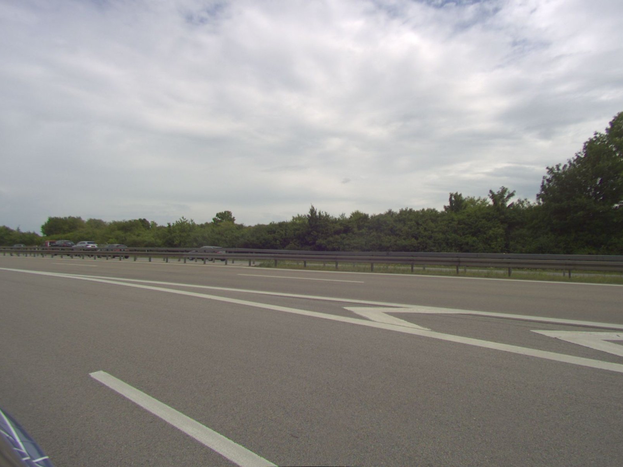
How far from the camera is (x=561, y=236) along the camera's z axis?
1290 inches

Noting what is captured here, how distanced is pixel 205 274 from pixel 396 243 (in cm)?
2465

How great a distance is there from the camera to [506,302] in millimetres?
8703

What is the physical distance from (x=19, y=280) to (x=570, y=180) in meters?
35.8

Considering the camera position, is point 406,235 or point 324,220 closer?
point 406,235

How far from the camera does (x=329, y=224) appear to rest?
1763 inches

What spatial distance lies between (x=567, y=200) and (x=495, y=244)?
647cm

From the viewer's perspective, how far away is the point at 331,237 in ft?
143

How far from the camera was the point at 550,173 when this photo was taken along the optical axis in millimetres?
32396

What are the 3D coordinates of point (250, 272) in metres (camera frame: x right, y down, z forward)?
(-3.01, 1.86, 19.30)

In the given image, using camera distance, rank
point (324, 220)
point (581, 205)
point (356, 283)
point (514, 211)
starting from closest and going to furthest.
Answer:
point (356, 283), point (581, 205), point (514, 211), point (324, 220)

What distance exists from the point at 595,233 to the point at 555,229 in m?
2.93

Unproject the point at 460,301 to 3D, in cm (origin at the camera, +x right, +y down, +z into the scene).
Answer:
(342, 151, 885)

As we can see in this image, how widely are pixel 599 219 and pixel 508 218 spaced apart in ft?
22.2

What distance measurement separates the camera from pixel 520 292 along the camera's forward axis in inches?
415

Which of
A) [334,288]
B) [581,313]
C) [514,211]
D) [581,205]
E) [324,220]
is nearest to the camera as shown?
[581,313]

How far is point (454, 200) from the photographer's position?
128 feet

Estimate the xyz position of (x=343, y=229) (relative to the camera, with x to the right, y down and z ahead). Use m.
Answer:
(3.60, -0.43, 42.93)

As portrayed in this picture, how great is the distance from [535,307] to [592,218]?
28.2 metres

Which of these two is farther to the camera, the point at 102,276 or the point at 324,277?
the point at 102,276

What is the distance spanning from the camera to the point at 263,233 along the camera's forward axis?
48.4 metres

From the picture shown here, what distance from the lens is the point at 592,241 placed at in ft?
96.7

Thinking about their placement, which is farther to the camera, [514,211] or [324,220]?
[324,220]
